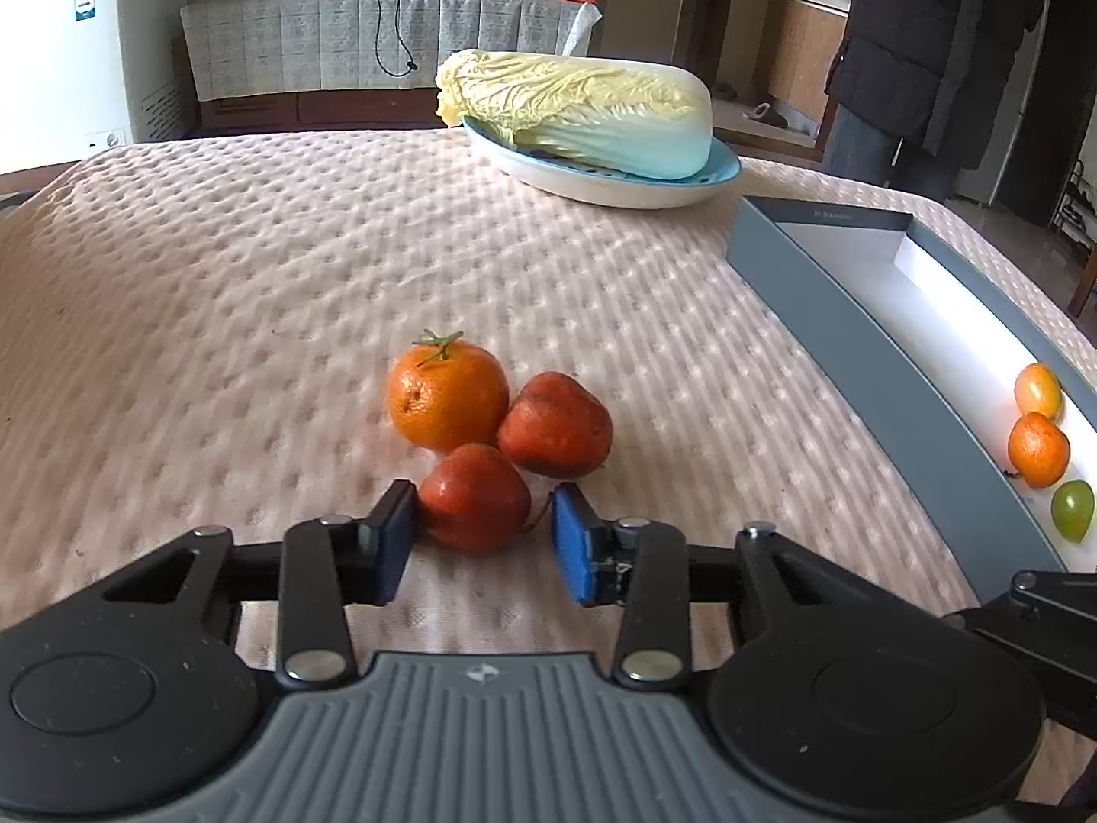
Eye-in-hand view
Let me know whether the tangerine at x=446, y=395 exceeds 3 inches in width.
No.

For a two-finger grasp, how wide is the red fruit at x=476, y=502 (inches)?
About 1.1 inches.

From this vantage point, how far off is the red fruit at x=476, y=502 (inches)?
About 5.4 inches.

